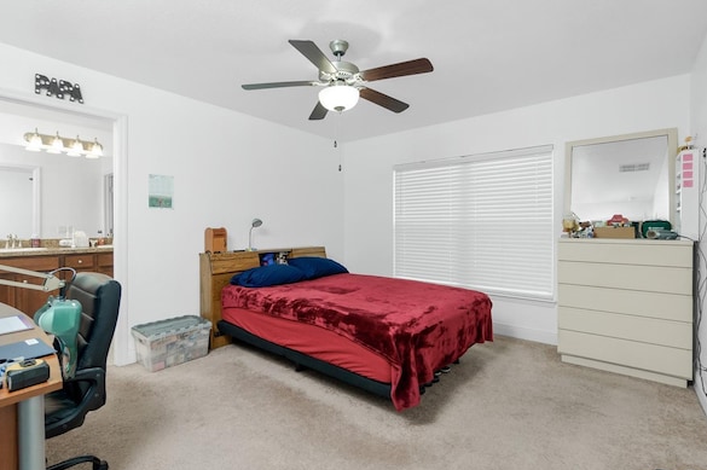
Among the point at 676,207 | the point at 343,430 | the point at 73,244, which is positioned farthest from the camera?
the point at 73,244

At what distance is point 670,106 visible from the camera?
299 cm

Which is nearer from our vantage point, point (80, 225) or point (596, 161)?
point (596, 161)

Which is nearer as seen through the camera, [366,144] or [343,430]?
[343,430]

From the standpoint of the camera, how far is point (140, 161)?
310 cm

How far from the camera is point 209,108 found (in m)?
3.61

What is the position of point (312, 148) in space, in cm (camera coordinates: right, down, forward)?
(-58, -123, 482)

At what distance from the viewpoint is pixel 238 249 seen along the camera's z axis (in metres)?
3.89

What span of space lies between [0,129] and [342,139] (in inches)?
162

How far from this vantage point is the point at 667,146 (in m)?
2.98

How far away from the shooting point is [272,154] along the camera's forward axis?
14.0 feet

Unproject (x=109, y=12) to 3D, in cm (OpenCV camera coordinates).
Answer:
(-151, -137, 209)

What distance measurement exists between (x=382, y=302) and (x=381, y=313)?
327 mm

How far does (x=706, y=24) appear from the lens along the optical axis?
2272 millimetres

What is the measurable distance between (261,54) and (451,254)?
3.03 metres

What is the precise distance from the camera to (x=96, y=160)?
190 inches

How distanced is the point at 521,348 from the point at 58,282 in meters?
3.67

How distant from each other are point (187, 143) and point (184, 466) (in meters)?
2.85

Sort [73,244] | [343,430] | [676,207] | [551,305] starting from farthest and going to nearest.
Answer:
[73,244] > [551,305] > [676,207] > [343,430]

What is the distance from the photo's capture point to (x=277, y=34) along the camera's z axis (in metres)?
2.31

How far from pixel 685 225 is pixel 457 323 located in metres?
1.85

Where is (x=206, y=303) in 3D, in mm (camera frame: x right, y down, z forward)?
(-1516, 710, 3465)

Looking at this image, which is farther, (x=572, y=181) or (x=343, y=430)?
(x=572, y=181)
